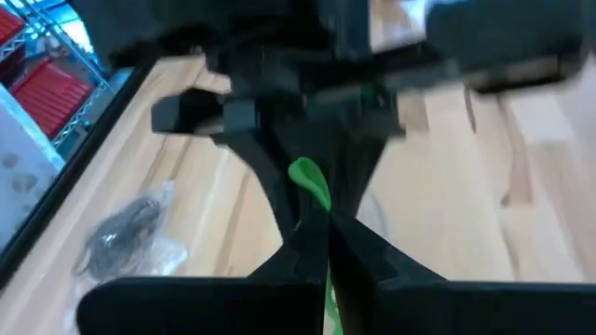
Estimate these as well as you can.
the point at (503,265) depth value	24.5 centimetres
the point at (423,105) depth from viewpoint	37.6 centimetres
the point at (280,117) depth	12.9 centimetres
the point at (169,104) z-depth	15.6 centimetres
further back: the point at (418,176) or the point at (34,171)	The point at (34,171)
